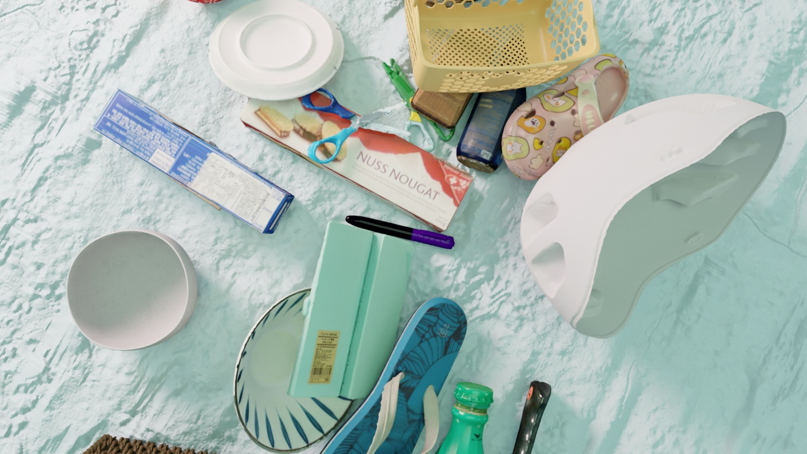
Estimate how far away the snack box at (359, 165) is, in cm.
68.1
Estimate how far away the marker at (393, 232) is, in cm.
69.0
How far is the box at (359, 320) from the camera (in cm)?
63.7
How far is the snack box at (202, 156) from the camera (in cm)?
66.4
